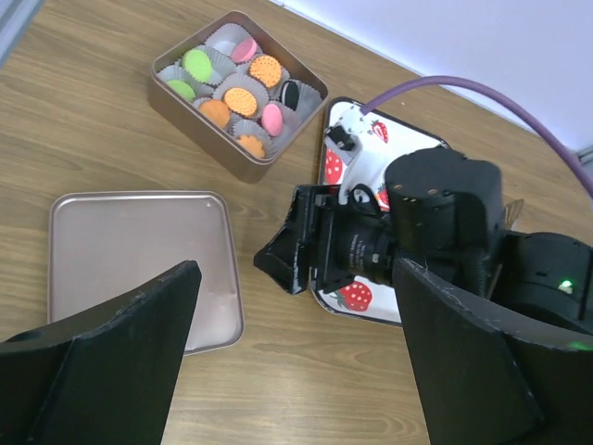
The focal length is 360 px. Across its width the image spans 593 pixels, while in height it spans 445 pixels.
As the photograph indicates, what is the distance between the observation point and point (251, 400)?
1.303 ft

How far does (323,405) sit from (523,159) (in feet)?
2.248

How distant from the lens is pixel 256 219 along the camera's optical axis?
0.473 meters

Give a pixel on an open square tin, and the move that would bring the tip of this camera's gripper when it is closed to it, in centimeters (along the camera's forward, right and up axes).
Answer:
(199, 134), offset (30.4, -12.4, 13.1)

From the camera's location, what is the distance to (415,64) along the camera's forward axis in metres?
0.732

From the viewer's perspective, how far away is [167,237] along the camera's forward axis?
418 mm

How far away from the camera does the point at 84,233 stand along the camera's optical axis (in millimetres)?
384

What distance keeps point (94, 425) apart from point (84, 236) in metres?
0.359

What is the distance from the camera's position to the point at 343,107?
0.592 metres

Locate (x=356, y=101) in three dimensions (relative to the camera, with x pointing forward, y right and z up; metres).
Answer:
(0.613, 0.096, 0.210)

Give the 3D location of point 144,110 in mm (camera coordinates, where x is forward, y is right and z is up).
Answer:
(460, -199, 146)

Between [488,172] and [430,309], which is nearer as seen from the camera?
[430,309]

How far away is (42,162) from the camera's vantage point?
0.390 m

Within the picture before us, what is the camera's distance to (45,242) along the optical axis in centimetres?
36.7

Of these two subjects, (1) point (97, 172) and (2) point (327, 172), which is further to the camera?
(2) point (327, 172)

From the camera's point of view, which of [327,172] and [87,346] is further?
[327,172]

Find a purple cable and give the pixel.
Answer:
(483, 90)

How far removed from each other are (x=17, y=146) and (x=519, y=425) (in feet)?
1.593

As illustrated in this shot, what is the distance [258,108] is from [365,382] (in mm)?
393
